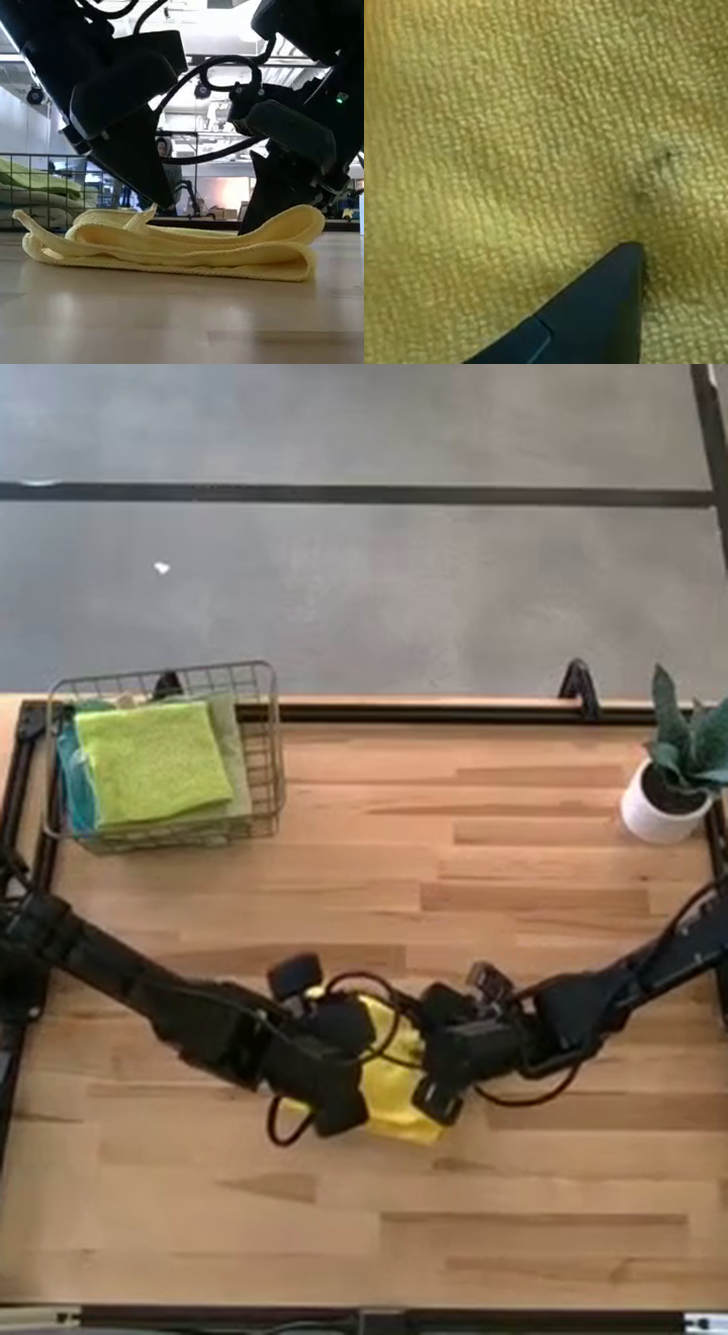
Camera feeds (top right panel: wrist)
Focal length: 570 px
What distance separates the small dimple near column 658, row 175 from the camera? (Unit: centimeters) 10.6 cm.
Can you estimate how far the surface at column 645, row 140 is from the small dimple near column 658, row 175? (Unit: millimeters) 8 mm.
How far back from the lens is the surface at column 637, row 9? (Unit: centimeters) 11.4 cm.
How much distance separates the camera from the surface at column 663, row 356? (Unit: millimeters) 102 mm.
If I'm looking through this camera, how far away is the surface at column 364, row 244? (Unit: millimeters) 123 mm.
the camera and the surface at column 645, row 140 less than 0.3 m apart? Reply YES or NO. YES.
